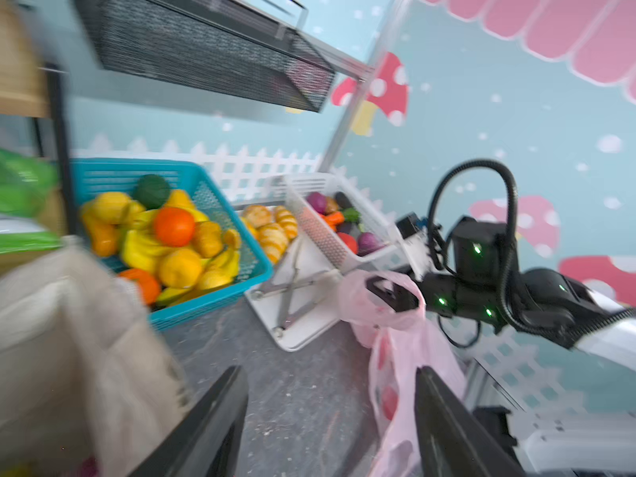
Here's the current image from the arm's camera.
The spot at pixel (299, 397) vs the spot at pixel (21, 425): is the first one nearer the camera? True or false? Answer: false
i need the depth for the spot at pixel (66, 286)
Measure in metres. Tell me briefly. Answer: I'd say 0.229 meters.
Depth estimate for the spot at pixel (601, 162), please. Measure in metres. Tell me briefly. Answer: 0.504 meters, roughly.
